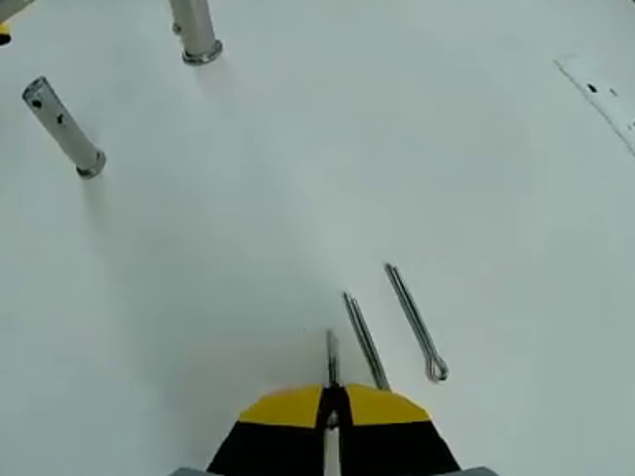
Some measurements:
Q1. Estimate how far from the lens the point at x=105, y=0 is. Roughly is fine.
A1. 24 centimeters

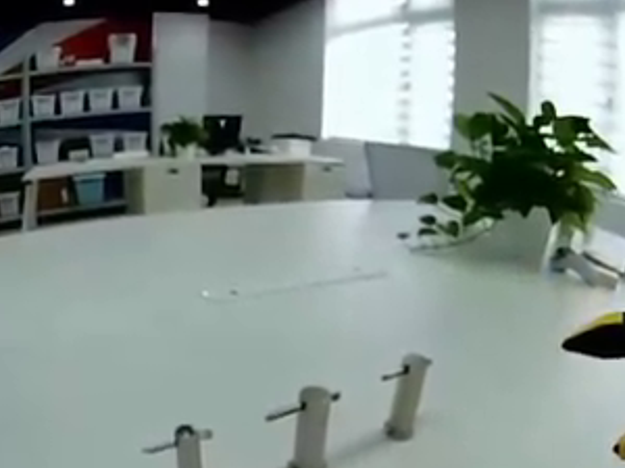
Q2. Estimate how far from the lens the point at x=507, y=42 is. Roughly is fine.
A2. 263 centimeters

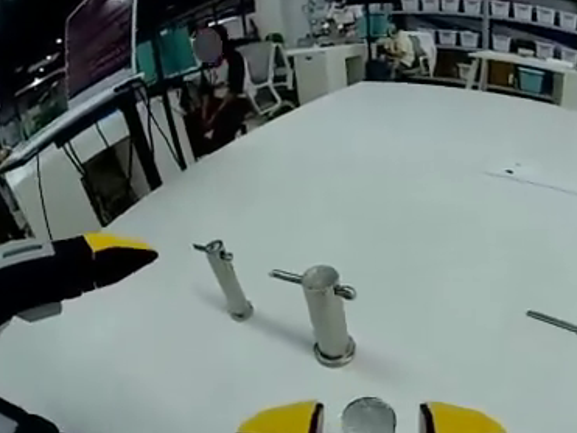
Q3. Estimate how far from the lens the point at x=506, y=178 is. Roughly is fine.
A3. 34 centimeters

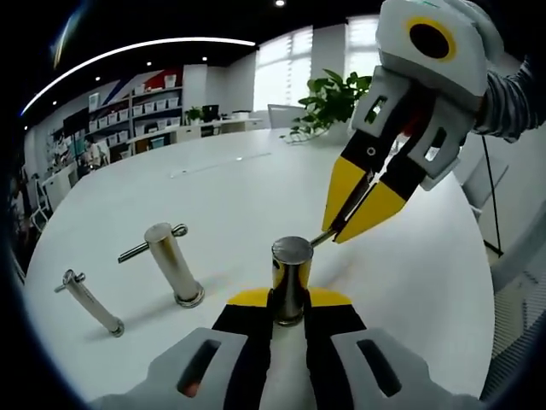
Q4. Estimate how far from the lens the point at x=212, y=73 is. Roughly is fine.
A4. 400 centimeters

